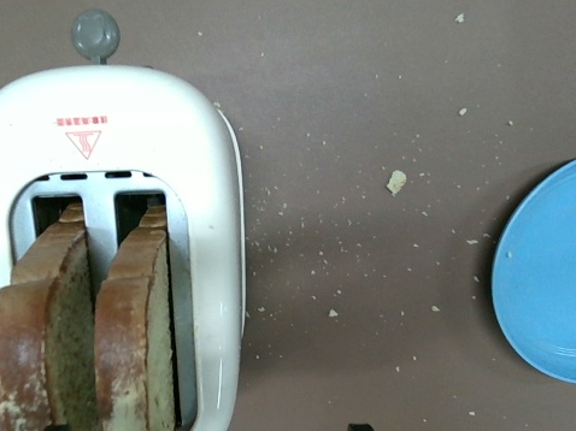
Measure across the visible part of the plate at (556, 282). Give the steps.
Real span ≈ 17.5 cm
Edges: (556, 171), (556, 377)
Span in the image = 377 - 171 = 206 px
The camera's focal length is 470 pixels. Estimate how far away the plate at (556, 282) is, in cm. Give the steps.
Depth = focal length * real span / span in the image = 470 * 17.5 / 206 = 39.9 cm
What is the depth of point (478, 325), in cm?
40.6
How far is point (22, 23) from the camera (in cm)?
35.9
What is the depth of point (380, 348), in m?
0.411
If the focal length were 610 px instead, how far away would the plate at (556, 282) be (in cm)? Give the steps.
Depth = focal length * real span / span in the image = 610 * 17.5 / 206 = 51.8 cm
